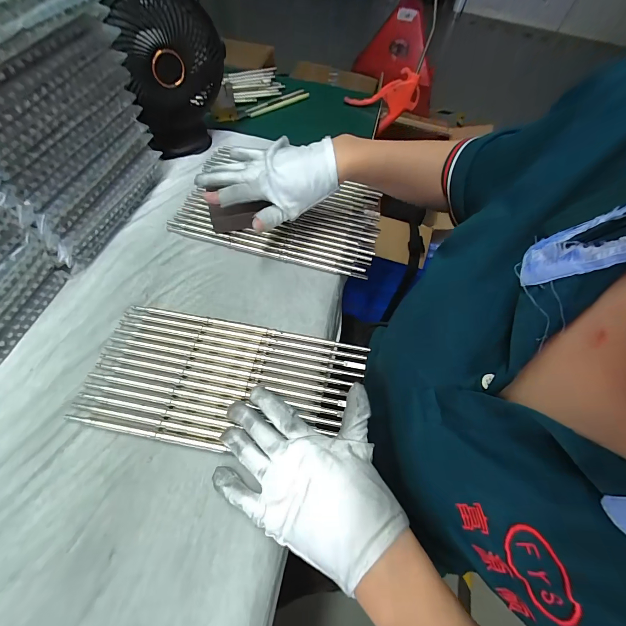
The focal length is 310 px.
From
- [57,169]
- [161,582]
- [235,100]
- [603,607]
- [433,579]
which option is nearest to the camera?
[603,607]

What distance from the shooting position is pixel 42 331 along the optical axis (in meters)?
0.327

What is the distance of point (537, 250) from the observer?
0.565ft

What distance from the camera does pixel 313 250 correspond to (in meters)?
0.389

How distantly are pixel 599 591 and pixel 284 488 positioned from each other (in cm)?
18.3

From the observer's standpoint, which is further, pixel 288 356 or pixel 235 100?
pixel 235 100

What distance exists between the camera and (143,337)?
1.062 feet

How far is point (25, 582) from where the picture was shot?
0.228 meters

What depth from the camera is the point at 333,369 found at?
0.314 m

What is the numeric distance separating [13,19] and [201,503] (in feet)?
1.311

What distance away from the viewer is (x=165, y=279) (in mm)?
364

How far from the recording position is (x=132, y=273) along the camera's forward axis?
0.364 meters

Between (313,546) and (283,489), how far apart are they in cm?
4.1

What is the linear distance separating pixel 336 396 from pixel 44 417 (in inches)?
10.72

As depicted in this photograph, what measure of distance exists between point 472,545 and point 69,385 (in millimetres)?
366

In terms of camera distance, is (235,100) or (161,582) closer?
(161,582)

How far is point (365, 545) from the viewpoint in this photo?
196 millimetres

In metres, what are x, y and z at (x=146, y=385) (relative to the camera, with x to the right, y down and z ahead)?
(-0.162, 0.071, 0.299)

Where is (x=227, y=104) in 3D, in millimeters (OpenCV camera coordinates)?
(-140, -339, 501)

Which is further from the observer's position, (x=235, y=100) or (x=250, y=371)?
(x=235, y=100)

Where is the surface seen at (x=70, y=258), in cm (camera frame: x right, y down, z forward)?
(-27.4, -6.2, 34.8)

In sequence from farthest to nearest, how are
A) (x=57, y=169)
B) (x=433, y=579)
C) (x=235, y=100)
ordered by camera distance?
(x=235, y=100) → (x=57, y=169) → (x=433, y=579)

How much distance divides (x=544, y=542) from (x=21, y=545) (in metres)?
0.363
